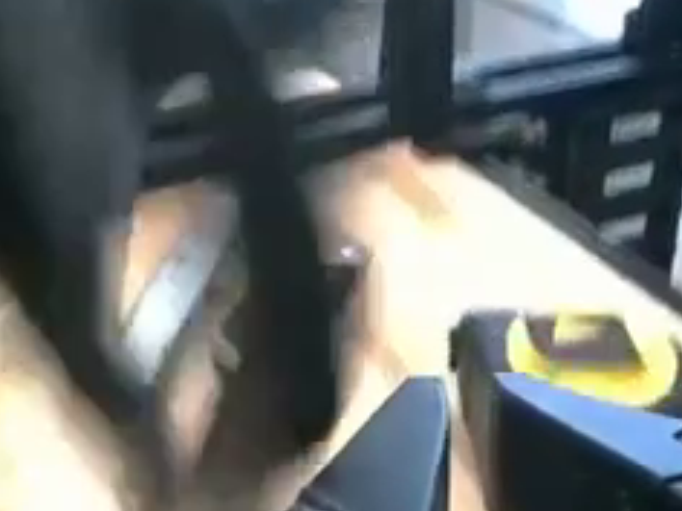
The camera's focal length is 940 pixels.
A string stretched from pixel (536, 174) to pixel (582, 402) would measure 22.4 in.
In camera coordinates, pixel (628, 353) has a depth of 12.2 in.
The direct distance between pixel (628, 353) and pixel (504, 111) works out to 13.0 in.
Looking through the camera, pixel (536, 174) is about 25.4 in away.
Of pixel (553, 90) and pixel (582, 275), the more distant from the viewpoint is pixel (553, 90).
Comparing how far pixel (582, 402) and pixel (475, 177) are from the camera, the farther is pixel (475, 177).
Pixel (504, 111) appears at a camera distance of 24.3 in.
